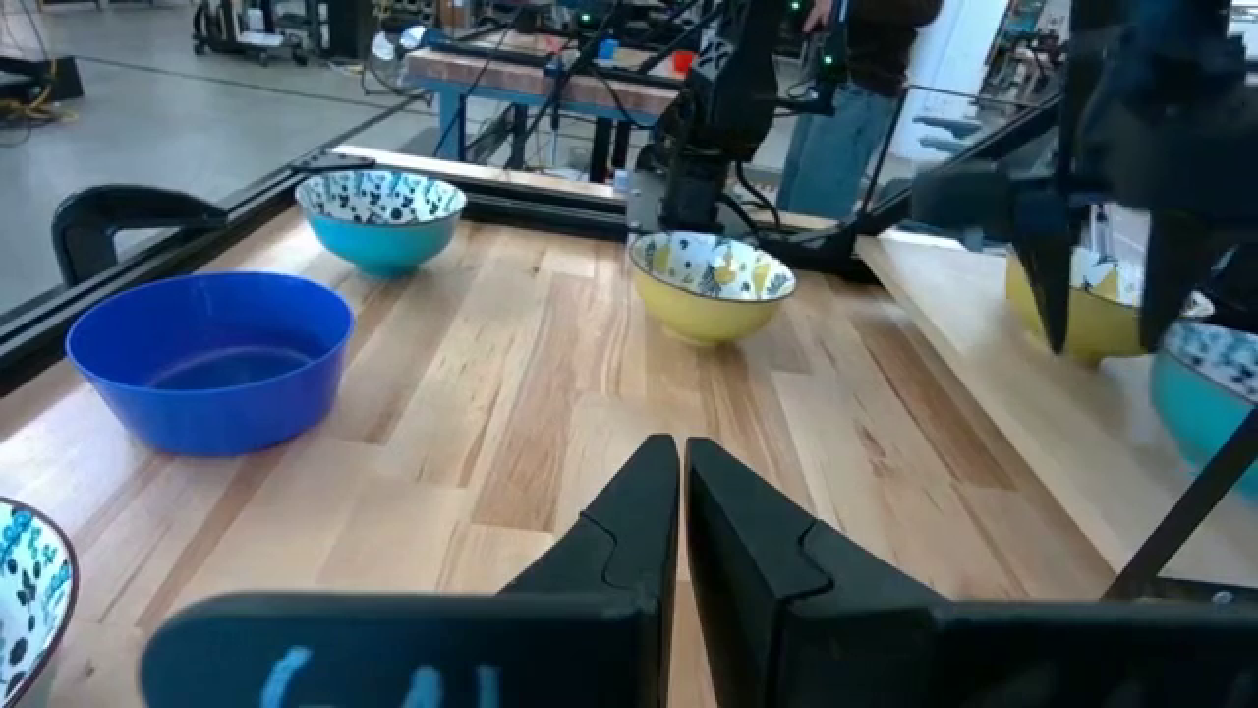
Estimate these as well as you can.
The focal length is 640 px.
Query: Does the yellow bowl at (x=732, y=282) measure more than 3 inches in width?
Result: yes
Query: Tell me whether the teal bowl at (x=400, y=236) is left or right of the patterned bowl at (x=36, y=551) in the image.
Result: right
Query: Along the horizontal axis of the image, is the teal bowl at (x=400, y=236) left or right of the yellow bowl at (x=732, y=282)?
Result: left
